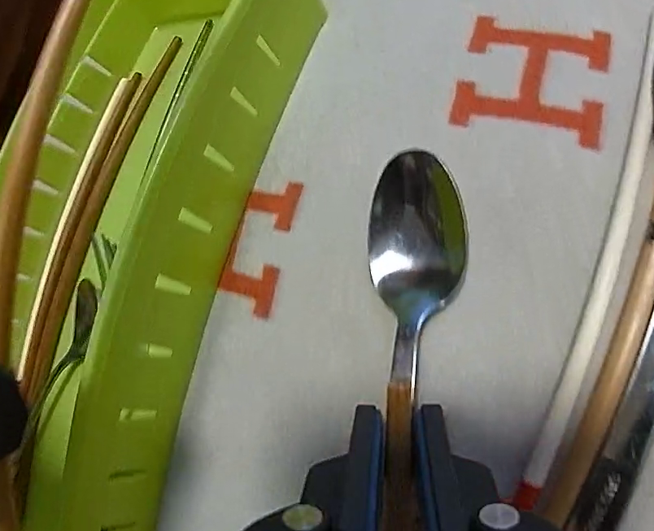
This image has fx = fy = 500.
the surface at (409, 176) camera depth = 13.7 centimetres
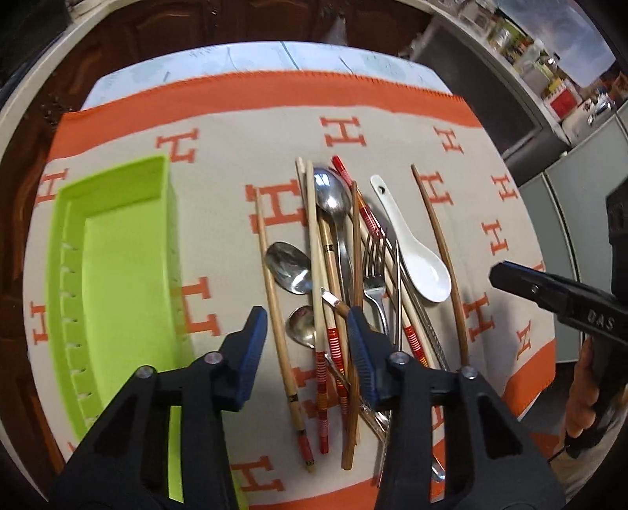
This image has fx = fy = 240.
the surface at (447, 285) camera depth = 18.9 centimetres
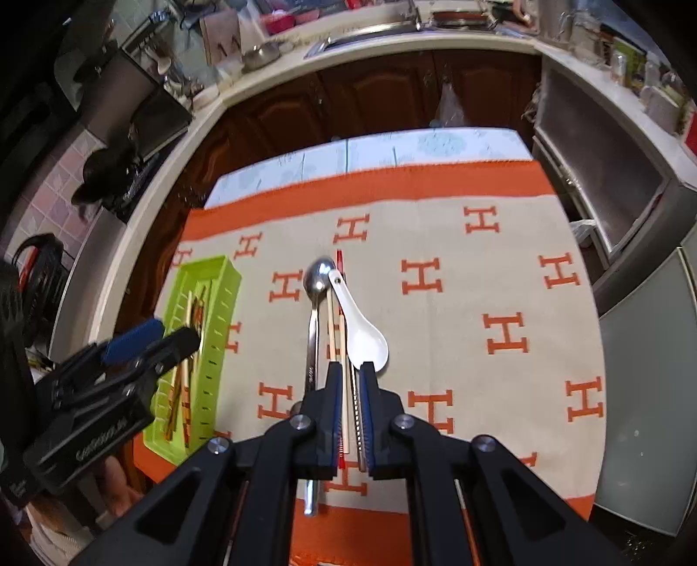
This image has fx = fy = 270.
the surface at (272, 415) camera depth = 27.9 centimetres
